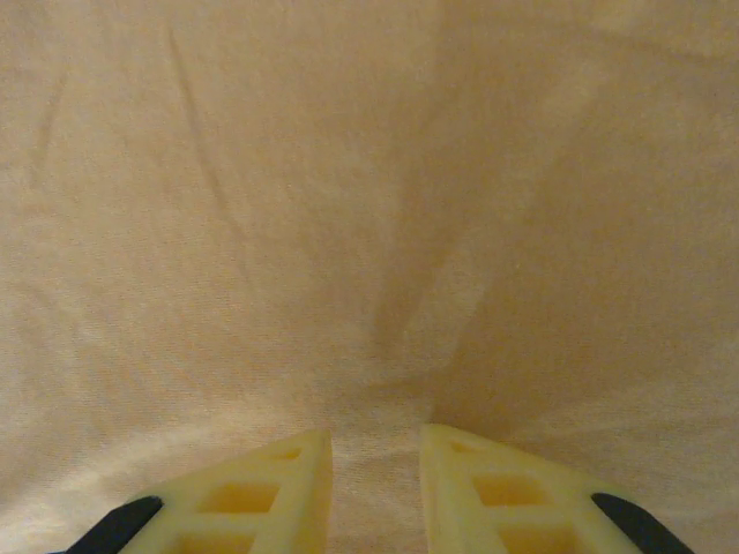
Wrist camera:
### Lateral offset, tool tip to the orange cloth at (365, 219) in cm?
0.2 left

### On the wrist camera, does the arm need to shift up or down to be pointed dead at the orange cloth at (365, 219)?
up

